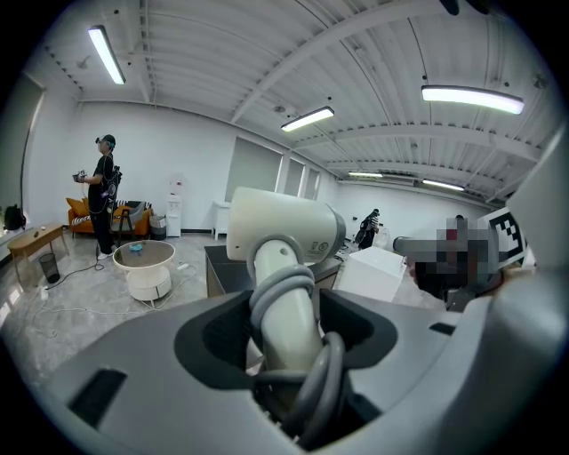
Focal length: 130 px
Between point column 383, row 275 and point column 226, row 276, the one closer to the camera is point column 226, row 276.
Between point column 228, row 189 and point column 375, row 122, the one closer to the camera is point column 375, row 122.
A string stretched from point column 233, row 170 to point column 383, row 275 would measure 349cm.
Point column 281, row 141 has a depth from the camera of 324cm.
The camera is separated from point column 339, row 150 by 328cm.
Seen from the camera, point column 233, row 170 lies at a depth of 293cm.
